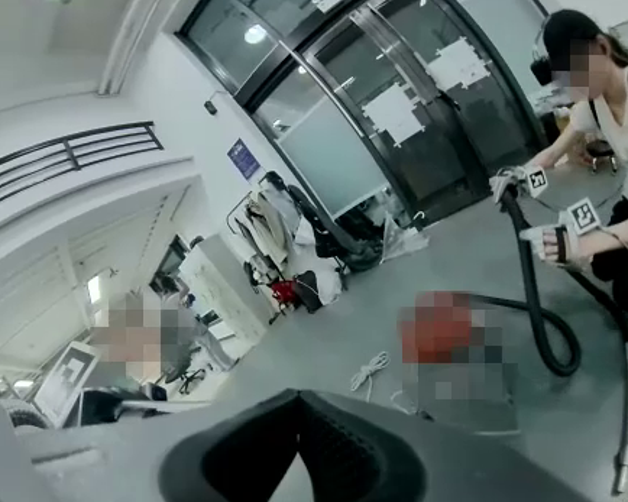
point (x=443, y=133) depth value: 204.7 cm
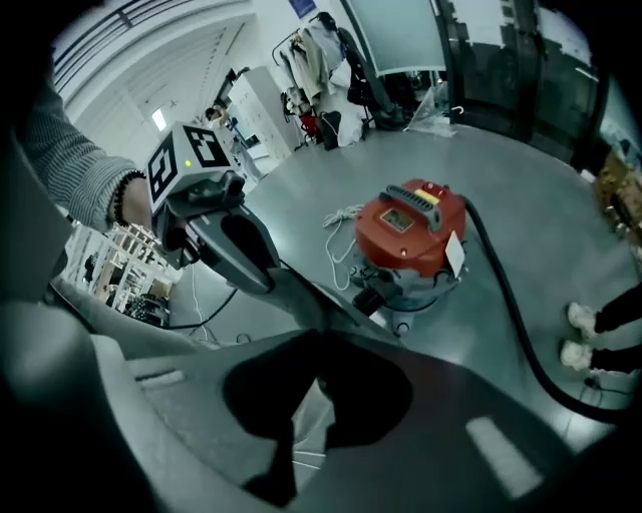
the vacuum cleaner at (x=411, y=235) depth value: 25.7 cm
